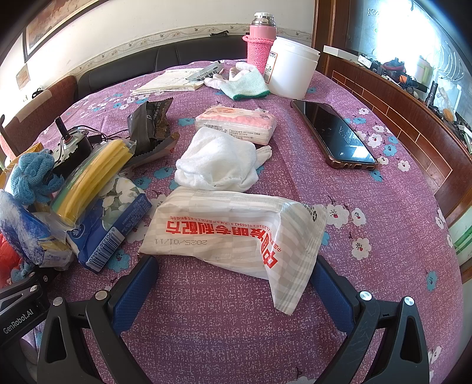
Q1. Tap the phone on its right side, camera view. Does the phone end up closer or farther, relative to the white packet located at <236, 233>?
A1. closer

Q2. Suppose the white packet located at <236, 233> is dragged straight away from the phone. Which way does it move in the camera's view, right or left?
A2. left

